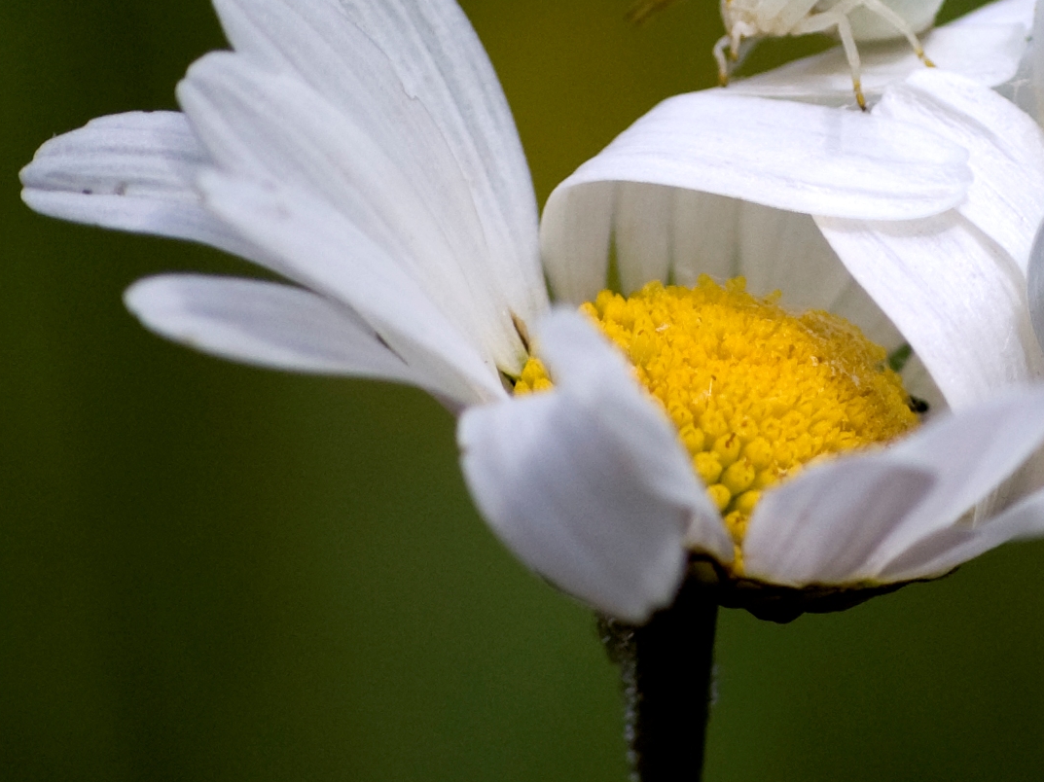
What distance separates the yellow disc floret at (748, 382) from the camera? Roughly is fine. Reply in plain English. It's 0.06 m away.
